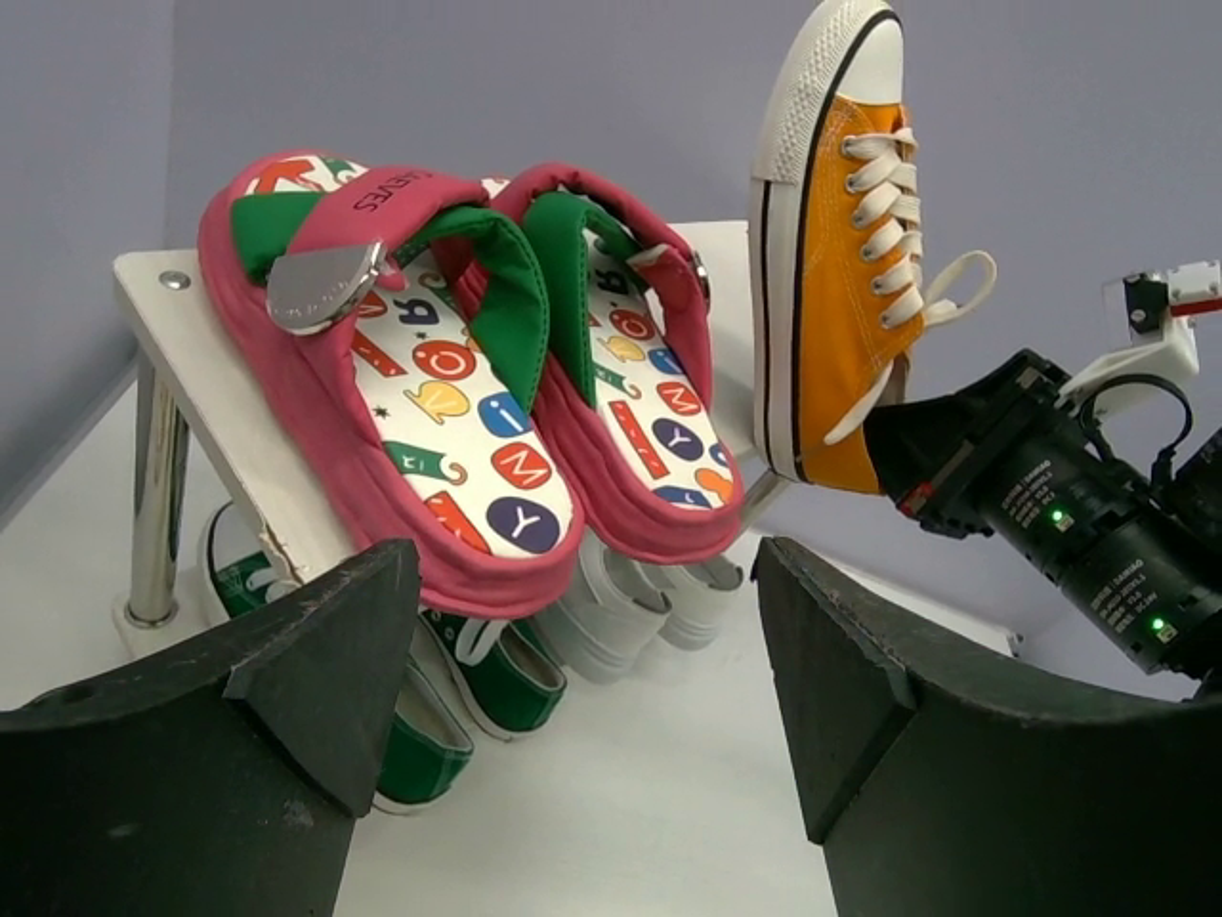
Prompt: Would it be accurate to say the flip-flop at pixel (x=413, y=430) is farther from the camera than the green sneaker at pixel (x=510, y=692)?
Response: No

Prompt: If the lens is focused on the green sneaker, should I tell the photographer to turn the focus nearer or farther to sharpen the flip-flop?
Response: Nearer

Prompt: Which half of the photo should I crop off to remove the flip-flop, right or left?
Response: Left

